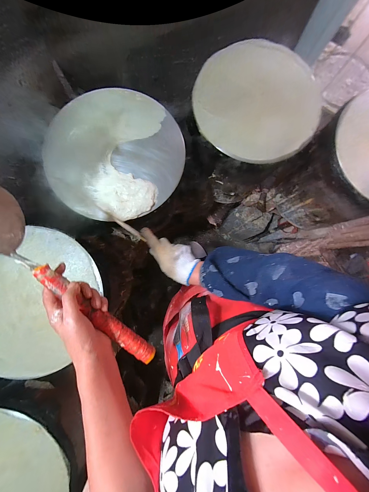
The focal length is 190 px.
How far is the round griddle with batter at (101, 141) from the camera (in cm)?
53.5
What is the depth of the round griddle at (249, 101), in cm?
59.4
